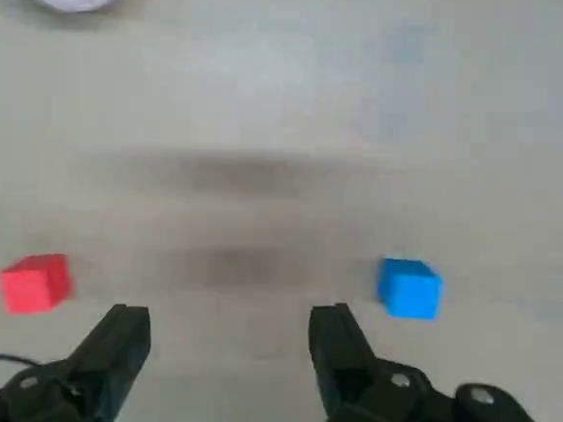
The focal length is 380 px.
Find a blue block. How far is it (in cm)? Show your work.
Position in the image: (410, 286)
Edge pixels: (378, 286), (440, 291)
Size in pixels = sqrt((440 - 378)^2 + (291 - 286)^2) = 62 px
Physical size: about 4.9 cm
Depth = focal length * physical size / size in pixels = 380 * 4.9 / 62 = 30.0 cm
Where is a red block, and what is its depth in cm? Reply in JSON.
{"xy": [34, 285], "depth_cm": 28.2}
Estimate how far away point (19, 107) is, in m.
0.29
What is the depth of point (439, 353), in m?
0.33
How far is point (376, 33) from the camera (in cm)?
27.7
